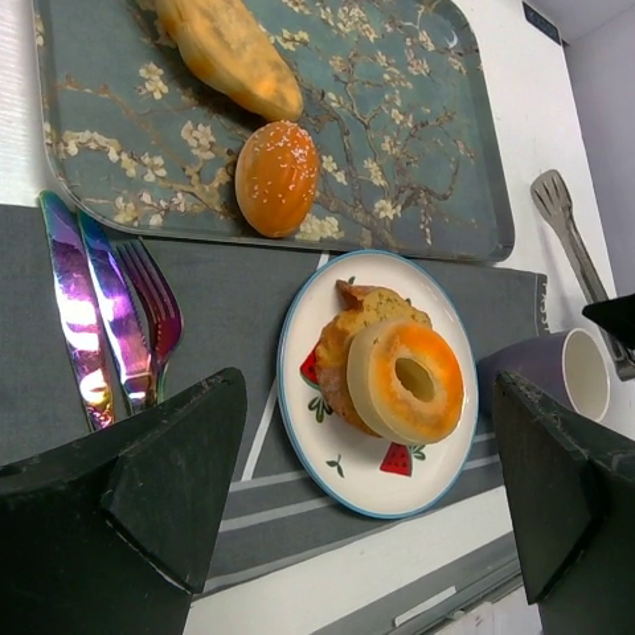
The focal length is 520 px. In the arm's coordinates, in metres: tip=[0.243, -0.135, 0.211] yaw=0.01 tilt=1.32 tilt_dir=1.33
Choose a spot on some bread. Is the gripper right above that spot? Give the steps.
Bread: pixel (409, 377)
Going straight down, the gripper lands at: (129, 435)
Offset right in the image ≈ 0.162 m
Offset up in the image ≈ 0.050 m
Image right, in the arm's axes = (cos(yaw), sin(yaw)) = (cos(0.01), sin(0.01)) = (1.000, 0.010)
Image up, in the arm's axes = (-sin(yaw), cos(yaw)) = (-0.010, 1.000)
Move = offset right * image right + offset up * image up = 0.162 * (1.000, 0.010) + 0.050 * (-0.010, 1.000) = (0.162, 0.052) m
New position = tip + move = (0.243, -0.135) + (0.162, 0.052) = (0.405, -0.083) m
Distance to move = sqrt(0.162^2 + 0.052^2) = 0.170 m
Lined up (within 0.02 m)? 0.170 >= 0.02, so no
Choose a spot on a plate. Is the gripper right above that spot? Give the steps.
Plate: pixel (369, 487)
Going straight down, the gripper lands at: (129, 435)
Offset right in the image ≈ 0.170 m
Offset up in the image ≈ -0.023 m
Image right, in the arm's axes = (cos(yaw), sin(yaw)) = (cos(0.01), sin(0.01)) = (1.000, 0.010)
Image up, in the arm's axes = (-sin(yaw), cos(yaw)) = (-0.010, 1.000)
Move = offset right * image right + offset up * image up = 0.170 * (1.000, 0.010) + (-0.023) * (-0.010, 1.000) = (0.170, -0.021) m
New position = tip + move = (0.243, -0.135) + (0.170, -0.021) = (0.413, -0.156) m
Distance to move = sqrt(0.170^2 + (-0.021)^2) = 0.171 m
Lined up (within 0.02 m)? 0.171 >= 0.02, so no
